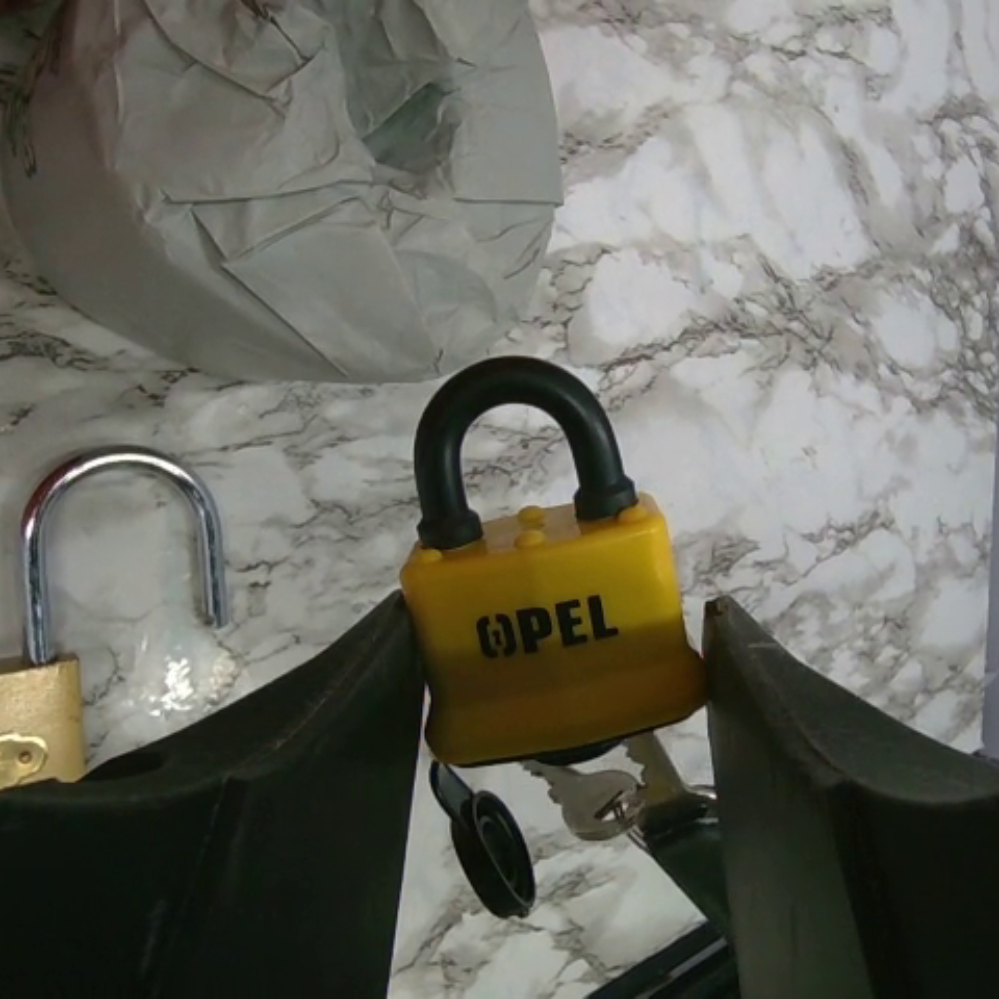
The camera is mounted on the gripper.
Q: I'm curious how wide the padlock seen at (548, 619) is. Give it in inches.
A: Maybe 1.6 in.
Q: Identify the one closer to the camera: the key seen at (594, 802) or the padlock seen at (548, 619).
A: The padlock, I think.
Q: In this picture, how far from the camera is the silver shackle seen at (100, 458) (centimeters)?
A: I'd say 23.3 cm.
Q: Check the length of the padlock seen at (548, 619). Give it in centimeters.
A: It's 6.3 cm long.
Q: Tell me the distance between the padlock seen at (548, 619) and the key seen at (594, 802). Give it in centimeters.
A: They're about 6.7 cm apart.
